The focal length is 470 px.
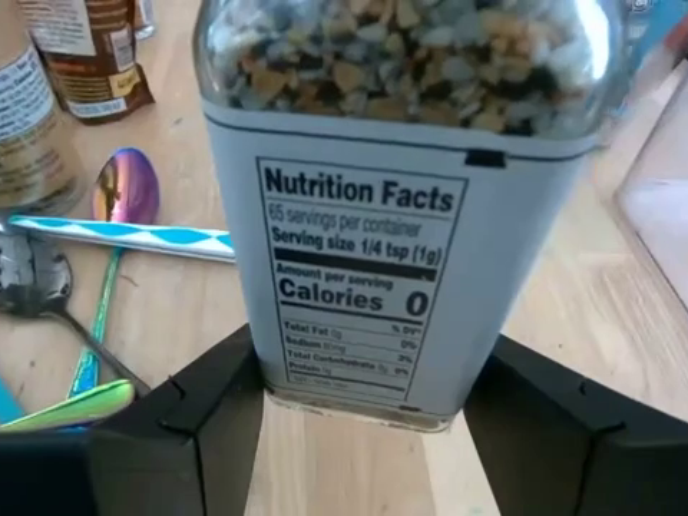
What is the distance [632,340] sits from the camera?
0.771ft

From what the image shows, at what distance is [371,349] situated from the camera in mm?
78

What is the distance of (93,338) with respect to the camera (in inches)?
7.64

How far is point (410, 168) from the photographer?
0.053 m

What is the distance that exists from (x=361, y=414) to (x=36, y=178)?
21.1 cm

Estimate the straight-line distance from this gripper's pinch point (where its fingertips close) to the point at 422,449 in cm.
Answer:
10.2

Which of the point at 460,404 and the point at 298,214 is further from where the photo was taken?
the point at 460,404

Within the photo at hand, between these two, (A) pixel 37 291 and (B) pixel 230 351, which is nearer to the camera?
(B) pixel 230 351

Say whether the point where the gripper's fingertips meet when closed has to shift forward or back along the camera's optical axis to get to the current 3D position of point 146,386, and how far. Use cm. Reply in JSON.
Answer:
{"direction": "forward", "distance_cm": 7.8}

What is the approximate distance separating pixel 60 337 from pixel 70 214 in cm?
7.6

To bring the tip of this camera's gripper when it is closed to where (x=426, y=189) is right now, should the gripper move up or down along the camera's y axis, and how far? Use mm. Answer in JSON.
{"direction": "up", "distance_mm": 27}

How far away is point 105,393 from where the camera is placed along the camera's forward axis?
0.578ft

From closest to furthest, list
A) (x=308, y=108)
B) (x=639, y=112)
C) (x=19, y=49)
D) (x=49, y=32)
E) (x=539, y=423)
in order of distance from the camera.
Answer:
1. (x=308, y=108)
2. (x=539, y=423)
3. (x=19, y=49)
4. (x=49, y=32)
5. (x=639, y=112)

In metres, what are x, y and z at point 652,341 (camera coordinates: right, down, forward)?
(0.151, 0.041, 0.236)

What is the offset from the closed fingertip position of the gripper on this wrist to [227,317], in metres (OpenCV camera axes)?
(-0.058, 0.009, 0.106)

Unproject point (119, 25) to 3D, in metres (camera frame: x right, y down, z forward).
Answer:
(-0.130, -0.135, 0.258)

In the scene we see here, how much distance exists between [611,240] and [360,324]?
25.6 centimetres

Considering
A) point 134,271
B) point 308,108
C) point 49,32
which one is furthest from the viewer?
point 49,32

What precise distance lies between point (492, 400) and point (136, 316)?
17.5 centimetres

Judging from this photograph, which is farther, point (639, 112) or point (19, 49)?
point (639, 112)

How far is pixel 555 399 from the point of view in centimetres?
6.9

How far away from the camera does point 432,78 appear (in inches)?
1.85

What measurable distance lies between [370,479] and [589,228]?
199 mm

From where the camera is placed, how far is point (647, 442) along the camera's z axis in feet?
0.187

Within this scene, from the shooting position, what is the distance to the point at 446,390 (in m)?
0.085

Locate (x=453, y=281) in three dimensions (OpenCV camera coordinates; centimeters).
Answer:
(1.5, 0.3, 6.4)

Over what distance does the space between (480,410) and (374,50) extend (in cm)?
7.1
